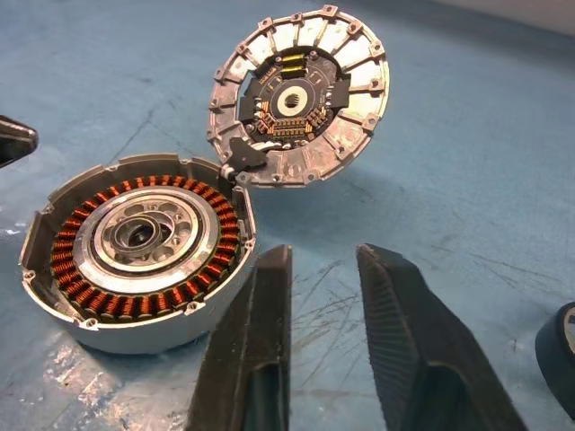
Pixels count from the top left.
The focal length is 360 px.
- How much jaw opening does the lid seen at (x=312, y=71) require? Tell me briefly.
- Roughly 93 millimetres.
